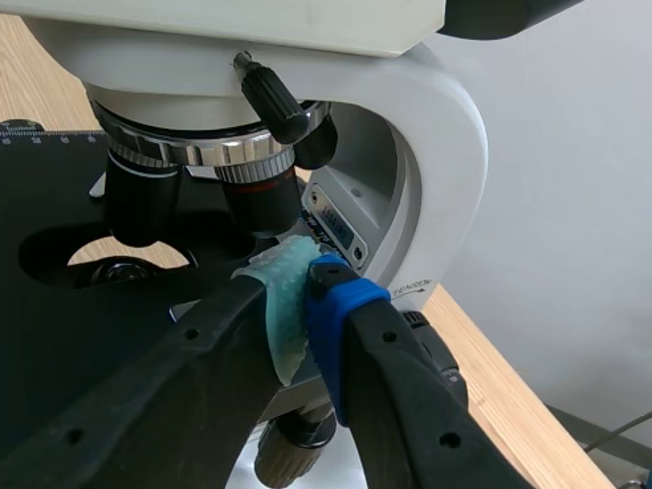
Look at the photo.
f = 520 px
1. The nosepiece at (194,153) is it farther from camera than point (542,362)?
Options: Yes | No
No
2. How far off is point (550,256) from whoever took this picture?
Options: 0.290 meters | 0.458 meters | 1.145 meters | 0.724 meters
1.145 meters
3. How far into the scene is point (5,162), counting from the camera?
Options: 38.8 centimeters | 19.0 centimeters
19.0 centimeters
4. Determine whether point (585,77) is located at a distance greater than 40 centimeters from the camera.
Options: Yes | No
Yes
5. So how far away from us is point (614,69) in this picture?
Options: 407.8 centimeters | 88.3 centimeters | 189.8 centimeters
88.3 centimeters
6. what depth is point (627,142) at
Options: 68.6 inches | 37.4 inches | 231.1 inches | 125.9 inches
37.4 inches
